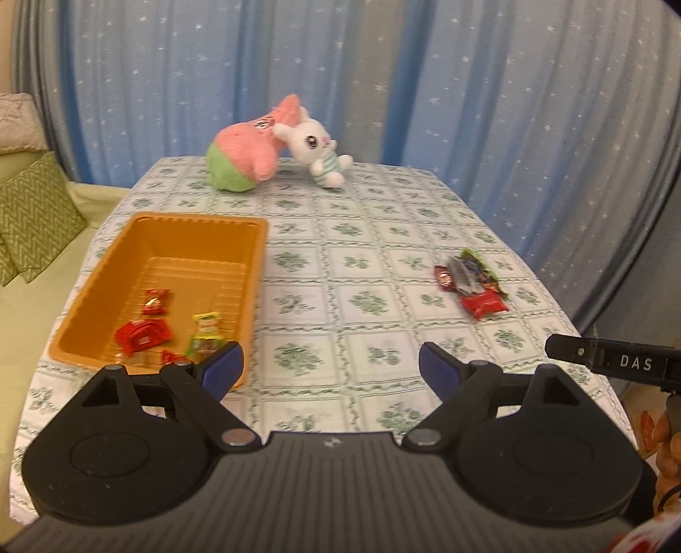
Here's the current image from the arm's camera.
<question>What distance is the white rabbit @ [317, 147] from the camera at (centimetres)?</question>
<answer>62.9 cm</answer>
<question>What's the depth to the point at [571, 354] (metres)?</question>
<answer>0.171 m</answer>
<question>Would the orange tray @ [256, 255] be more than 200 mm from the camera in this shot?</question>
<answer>Yes</answer>
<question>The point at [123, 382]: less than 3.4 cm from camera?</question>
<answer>No</answer>
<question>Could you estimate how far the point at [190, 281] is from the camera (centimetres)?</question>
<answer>41.6 cm</answer>
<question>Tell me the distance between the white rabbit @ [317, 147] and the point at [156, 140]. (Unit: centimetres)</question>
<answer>71.2 cm</answer>
